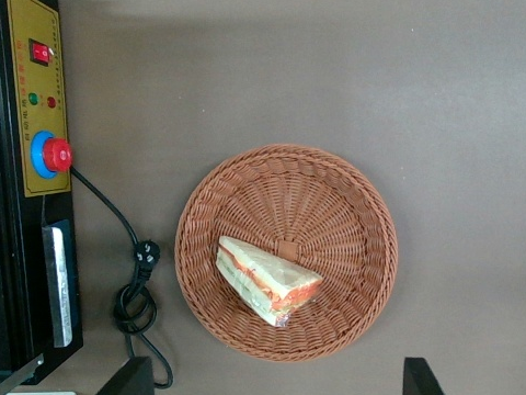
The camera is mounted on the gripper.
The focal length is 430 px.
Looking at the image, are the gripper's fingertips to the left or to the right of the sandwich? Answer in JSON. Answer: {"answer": "right"}
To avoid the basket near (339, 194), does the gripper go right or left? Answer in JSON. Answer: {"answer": "left"}
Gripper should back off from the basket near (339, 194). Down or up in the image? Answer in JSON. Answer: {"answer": "down"}
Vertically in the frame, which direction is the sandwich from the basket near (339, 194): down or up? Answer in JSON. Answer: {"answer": "down"}
